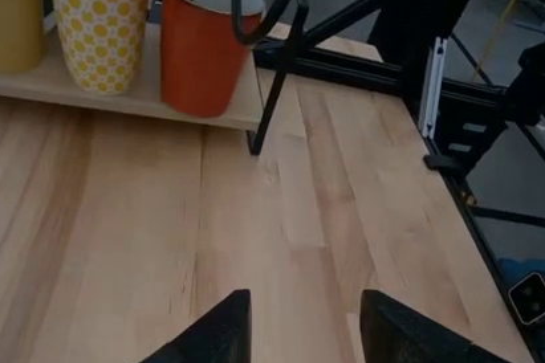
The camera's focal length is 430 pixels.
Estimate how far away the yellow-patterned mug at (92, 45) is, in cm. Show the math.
Physical span ~ 7.4 cm
Edges: (62, 45), (142, 45)
Span in the image = 142 - 62 = 80 px
Distance from the camera = focal length * physical span / span in the image = 430 * 7.4 / 80 = 39.8 cm
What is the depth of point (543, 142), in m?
2.790
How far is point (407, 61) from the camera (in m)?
0.700
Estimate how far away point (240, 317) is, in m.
0.087
